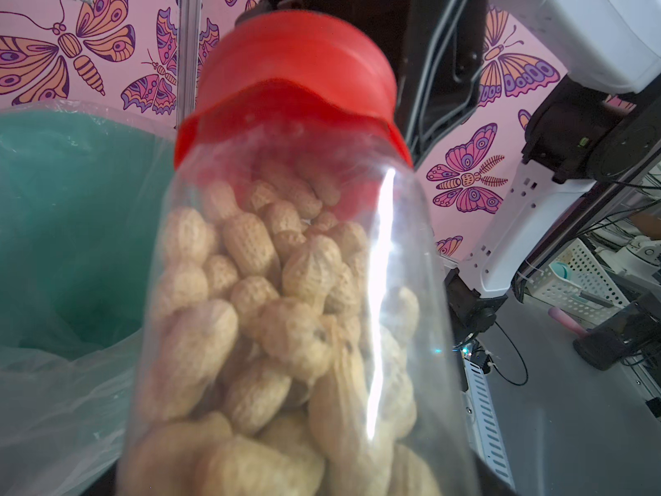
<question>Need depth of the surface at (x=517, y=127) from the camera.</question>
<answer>64.5 centimetres.</answer>
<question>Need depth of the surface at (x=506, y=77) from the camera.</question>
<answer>59.4 centimetres.</answer>
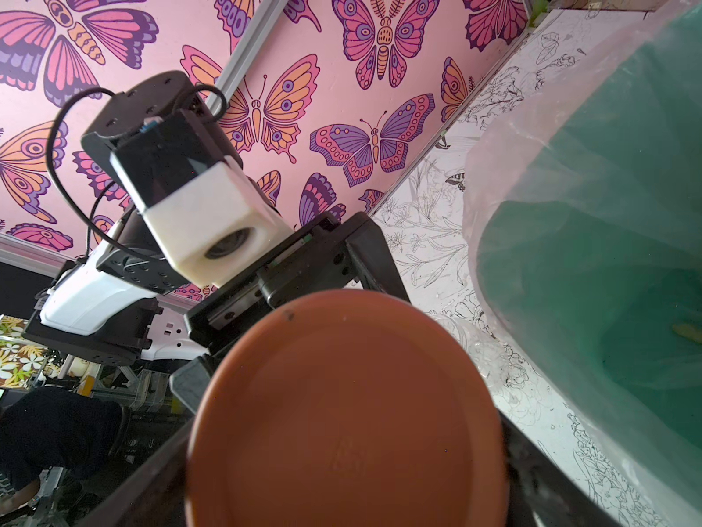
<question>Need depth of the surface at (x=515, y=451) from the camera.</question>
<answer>7.7 centimetres.</answer>
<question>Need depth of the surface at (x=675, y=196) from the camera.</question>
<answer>21.0 centimetres.</answer>
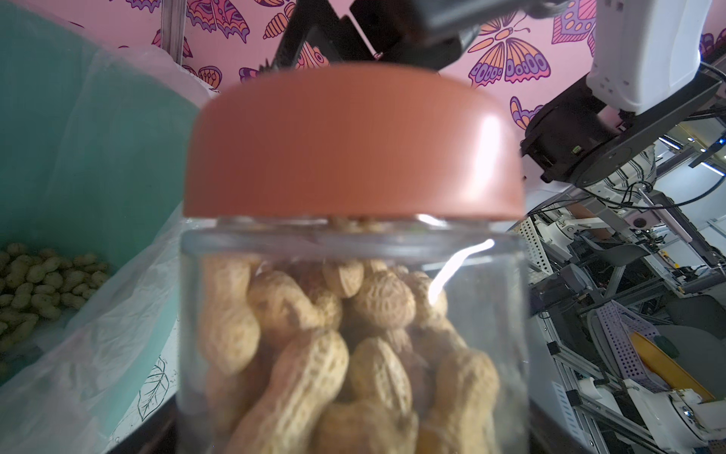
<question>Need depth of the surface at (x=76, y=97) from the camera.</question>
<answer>18.7 centimetres.</answer>
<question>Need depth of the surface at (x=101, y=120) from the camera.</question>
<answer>19.7 centimetres.</answer>
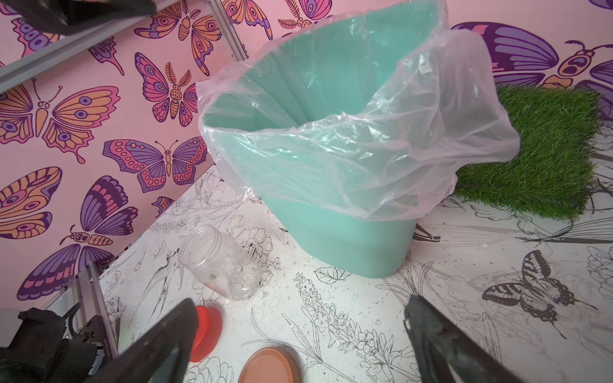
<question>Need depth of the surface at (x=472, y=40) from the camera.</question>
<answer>13.5 centimetres.</answer>
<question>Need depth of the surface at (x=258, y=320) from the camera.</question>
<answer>33.8 centimetres.</answer>
